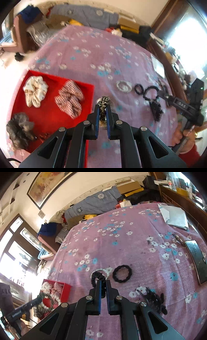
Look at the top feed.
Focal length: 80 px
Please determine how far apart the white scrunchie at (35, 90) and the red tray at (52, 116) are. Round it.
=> 9 cm
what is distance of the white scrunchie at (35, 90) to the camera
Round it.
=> 16 cm
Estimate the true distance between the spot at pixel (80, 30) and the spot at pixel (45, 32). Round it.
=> 105 cm
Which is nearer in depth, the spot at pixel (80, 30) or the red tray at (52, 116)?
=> the red tray at (52, 116)
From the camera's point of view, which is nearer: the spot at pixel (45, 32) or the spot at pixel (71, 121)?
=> the spot at pixel (71, 121)
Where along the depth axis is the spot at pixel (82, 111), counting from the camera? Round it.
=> 21 cm
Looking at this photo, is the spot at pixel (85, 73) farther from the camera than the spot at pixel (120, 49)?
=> no
